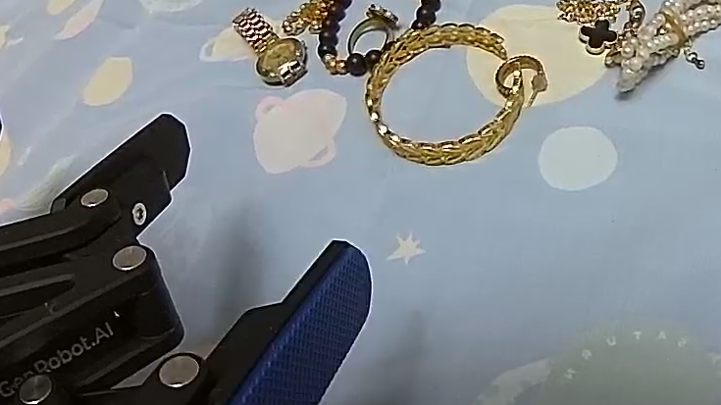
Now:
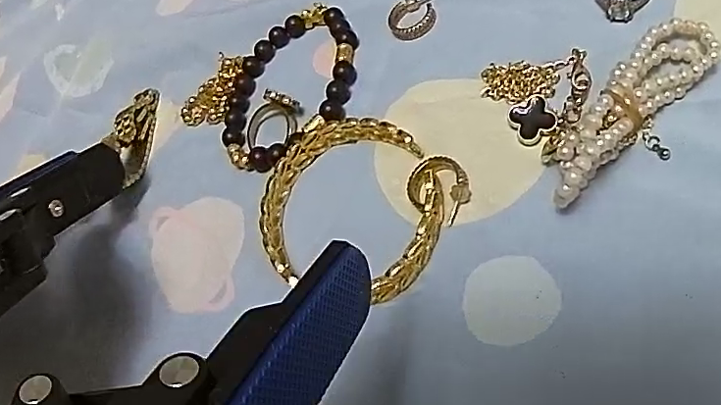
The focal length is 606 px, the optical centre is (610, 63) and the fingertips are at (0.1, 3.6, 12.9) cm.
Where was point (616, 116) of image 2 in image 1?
[666, 30]
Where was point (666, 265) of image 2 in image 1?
[700, 138]
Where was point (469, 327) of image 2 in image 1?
[543, 176]
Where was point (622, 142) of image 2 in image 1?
[669, 51]
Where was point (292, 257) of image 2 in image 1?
[390, 124]
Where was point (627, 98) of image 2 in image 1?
[674, 19]
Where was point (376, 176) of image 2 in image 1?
[467, 69]
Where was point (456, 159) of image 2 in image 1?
[537, 58]
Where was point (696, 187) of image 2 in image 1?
out of view
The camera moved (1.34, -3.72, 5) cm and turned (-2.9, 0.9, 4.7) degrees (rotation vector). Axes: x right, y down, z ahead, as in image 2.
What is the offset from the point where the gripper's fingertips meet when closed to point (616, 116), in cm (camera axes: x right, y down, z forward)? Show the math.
In image 1: (666, 30)
Lens distortion: small
With the camera's turn undone = (666, 30) rotated by (2.9, -0.9, -4.7) degrees = (652, -5)
Shift in y = -5 - 116 = -121 px
Pixels from centre = -5 - 63 = -68 px
Depth = (focal length · move down - pixels from centre · move ahead) / shift = (606 · (-3.72) - (-68) · 5) / (-121) = (-2254.32 - (-340)) / (-121) = -1914.32 / (-121) = 15.8 cm
Right of the camera = (x - centre x) · depth / focal length = (616 - 610) · 15.8 / 606 = 0.2 cm
Down from the camera = (y - centre y) · depth / focal length = (116 - 63) · 15.8 / 606 = 1.4 cm
From the fingertips = (right, down, depth) - fingertips = (0.2, 1.4, 15.8) - (0.1, 3.6, 12.9) = (0.1, -2.2, 2.9) cm
Between the fingers? no
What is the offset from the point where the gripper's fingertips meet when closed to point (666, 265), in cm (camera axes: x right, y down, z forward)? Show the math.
In image 1: (700, 138)
Lens distortion: small
With the camera's turn undone = (700, 138) rotated by (2.9, -0.9, -4.7) degrees = (694, 100)
Shift in y = 100 - 265 = -165 px
Pixels from centre = 100 - 63 = 37 px
Depth = (focal length · move down - pixels from centre · move ahead) / shift = (606 · (-3.72) - 37 · 5) / (-165) = (-2254.32 - 185) / (-165) = -2439.32 / (-165) = 14.8 cm
Right of the camera ≈ 1.4 cm
Down from the camera ≈ 5.2 cm
From the fingertips = (right, down, depth) - fingertips = (1.4, 5.2, 14.8) - (0.1, 3.6, 12.9) = (1.3, 1.6, 1.9) cm
Between the fingers? no
